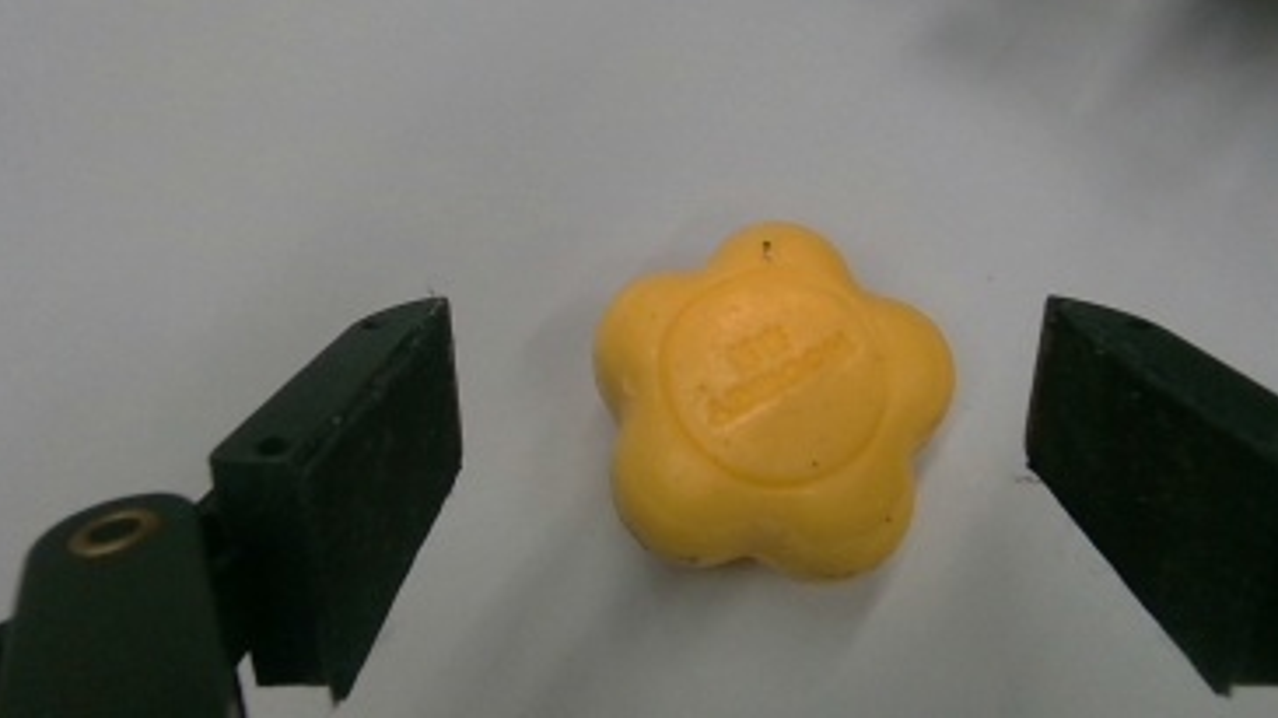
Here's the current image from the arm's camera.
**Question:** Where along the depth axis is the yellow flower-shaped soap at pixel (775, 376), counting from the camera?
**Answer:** Its depth is about 12.8 centimeters.

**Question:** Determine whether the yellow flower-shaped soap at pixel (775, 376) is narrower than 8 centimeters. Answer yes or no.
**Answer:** yes

